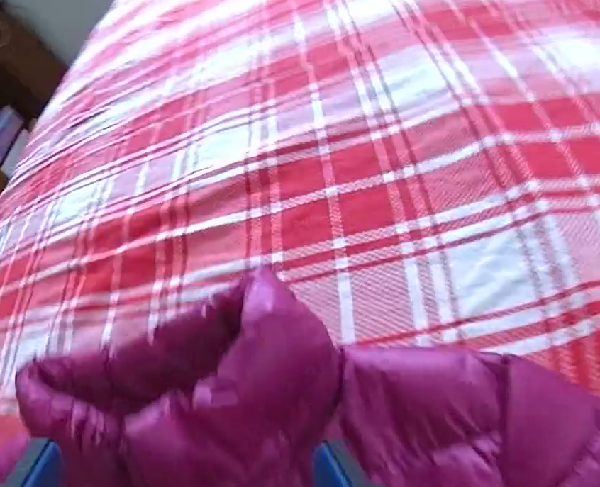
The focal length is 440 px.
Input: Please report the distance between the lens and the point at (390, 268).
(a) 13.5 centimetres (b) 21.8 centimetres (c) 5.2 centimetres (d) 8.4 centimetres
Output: b
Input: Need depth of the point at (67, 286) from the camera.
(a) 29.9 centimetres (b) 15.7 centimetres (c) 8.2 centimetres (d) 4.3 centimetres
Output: a
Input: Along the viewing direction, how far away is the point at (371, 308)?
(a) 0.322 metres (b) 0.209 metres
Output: b
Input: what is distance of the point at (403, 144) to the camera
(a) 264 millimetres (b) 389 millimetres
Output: a
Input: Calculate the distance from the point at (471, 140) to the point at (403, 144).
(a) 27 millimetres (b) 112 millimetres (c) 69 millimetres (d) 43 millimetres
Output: d
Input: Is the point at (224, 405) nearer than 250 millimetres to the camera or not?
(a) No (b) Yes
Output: b
